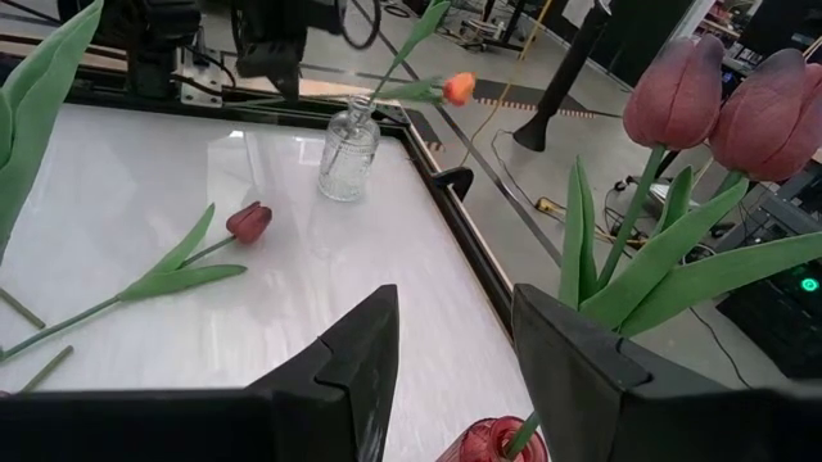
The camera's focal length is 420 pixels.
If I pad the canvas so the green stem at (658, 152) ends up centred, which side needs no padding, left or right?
left
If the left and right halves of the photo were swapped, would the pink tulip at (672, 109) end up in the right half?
no
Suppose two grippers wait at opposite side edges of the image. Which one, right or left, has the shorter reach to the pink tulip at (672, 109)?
right
